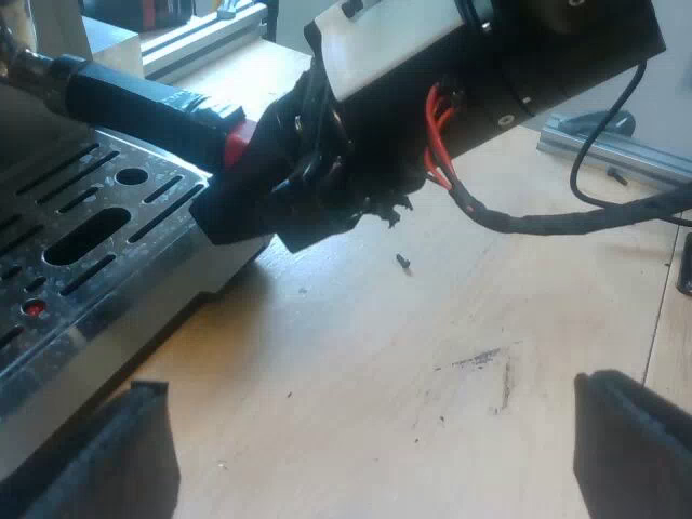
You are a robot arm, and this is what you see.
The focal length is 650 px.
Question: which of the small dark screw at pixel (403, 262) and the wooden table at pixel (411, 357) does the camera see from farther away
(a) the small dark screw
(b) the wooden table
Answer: a

